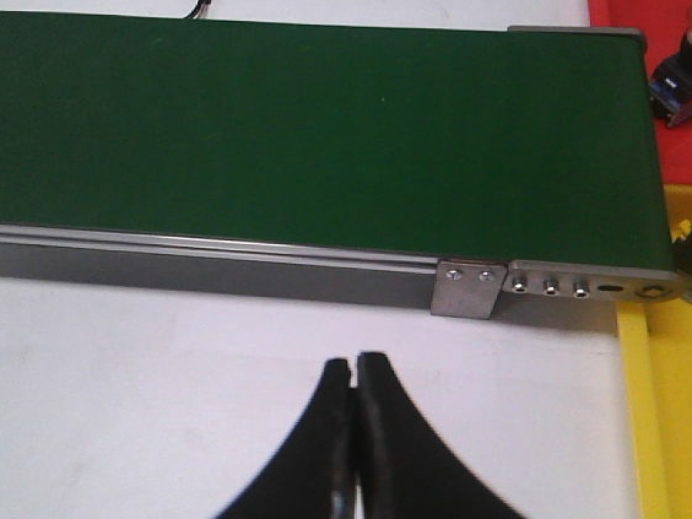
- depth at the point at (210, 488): 31.7 cm
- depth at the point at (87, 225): 30.7 cm
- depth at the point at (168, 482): 31.9 cm
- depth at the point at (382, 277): 31.4 cm
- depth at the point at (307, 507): 6.8 cm
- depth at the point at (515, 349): 33.8 cm
